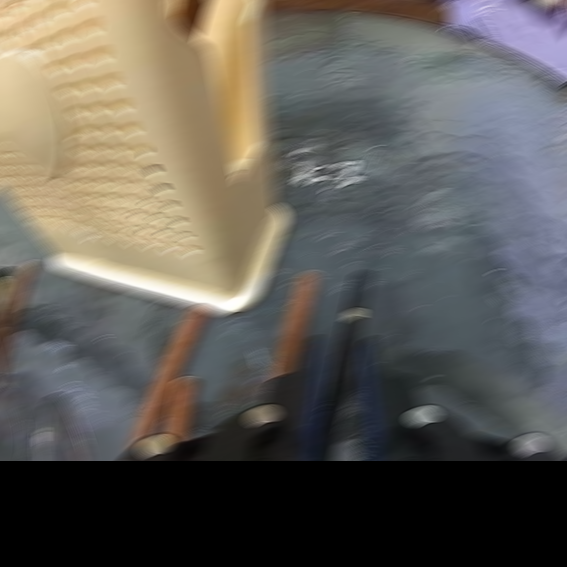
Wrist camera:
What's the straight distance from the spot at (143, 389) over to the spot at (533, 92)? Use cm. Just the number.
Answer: 40.3
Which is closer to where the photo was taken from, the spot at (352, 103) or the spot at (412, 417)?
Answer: spot at (412, 417)
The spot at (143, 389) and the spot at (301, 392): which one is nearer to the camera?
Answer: spot at (301, 392)
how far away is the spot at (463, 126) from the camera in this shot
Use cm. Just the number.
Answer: 23.1
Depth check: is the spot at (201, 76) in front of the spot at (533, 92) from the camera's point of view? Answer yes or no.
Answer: yes
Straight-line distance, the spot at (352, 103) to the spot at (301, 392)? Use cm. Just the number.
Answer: 23.1
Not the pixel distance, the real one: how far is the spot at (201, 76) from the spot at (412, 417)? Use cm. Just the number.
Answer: 9.6
